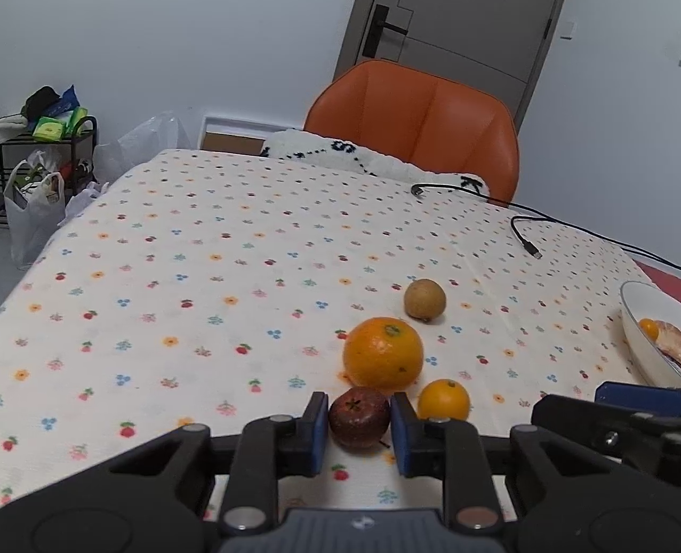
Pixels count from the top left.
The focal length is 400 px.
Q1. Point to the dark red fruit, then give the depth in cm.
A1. (359, 416), 14.0 cm

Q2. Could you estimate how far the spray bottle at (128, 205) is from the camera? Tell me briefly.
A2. There isn't a spray bottle in this view.

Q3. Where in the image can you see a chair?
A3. (414, 116)

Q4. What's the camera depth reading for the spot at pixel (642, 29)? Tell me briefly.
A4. Looking through the camera, the spot at pixel (642, 29) is about 88.6 cm away.

